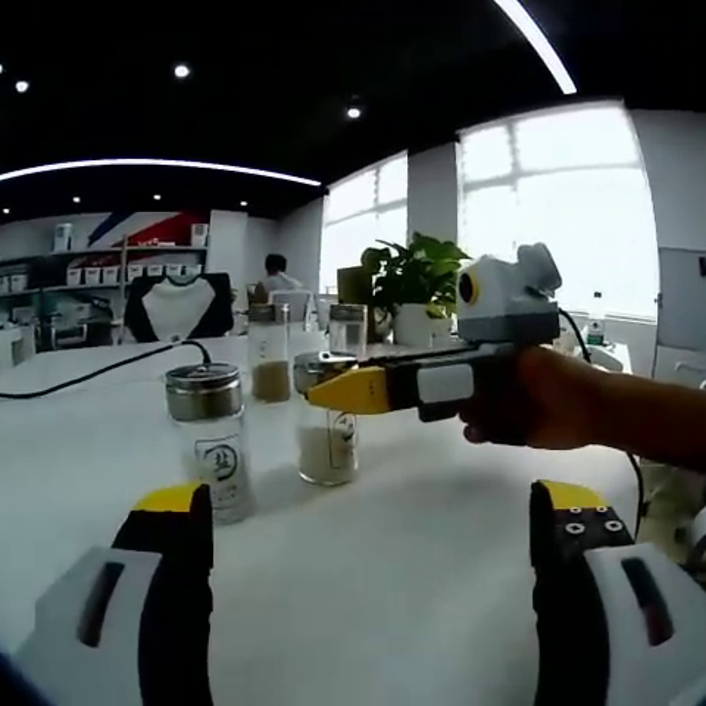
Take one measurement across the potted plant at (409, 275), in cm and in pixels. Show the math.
True size ≈ 35.0 cm
Edges: (394, 338), (420, 233)
Size in the image = √((420 − 394)² + (338 − 233)²) = 108 px
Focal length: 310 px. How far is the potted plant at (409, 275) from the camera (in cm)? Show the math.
Depth = focal length × true size ÷ size in the image = 310 × 35.0 ÷ 108 = 100.5 cm
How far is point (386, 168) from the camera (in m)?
3.239
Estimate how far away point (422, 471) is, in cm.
22.5
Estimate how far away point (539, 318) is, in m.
0.190
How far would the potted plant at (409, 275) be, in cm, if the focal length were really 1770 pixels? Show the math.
Depth = focal length × true size ÷ size in the image = 1770 × 35.0 ÷ 108 = 573.6 cm
